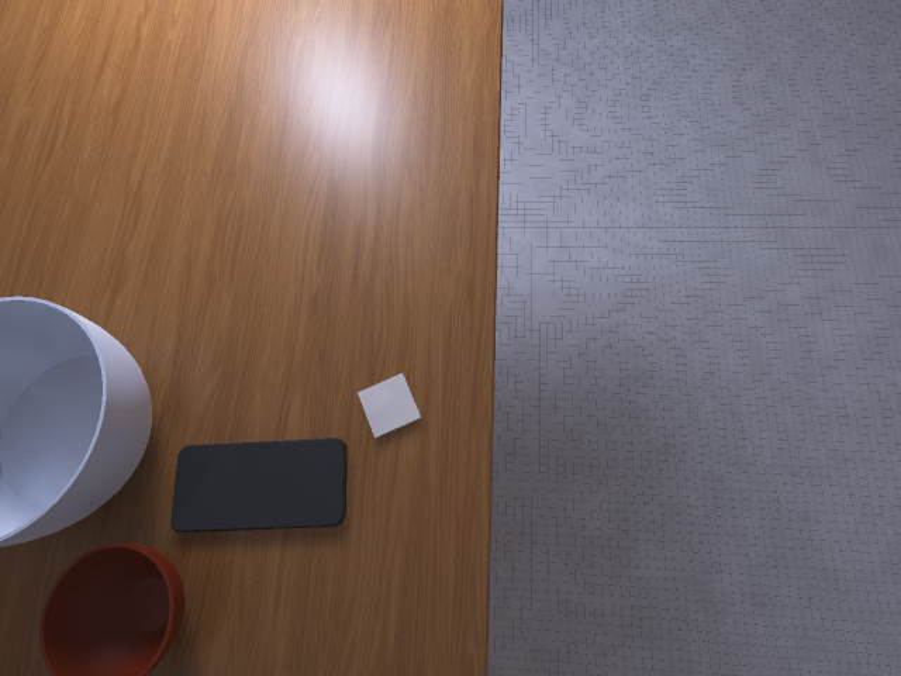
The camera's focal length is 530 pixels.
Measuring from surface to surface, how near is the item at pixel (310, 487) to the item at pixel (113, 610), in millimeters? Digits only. 25
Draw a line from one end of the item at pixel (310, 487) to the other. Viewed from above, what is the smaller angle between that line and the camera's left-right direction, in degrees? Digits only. 2
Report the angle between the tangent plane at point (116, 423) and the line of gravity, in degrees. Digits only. 2
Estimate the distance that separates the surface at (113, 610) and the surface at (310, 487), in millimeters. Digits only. 193
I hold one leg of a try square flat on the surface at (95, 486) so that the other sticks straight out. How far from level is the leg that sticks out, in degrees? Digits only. 5
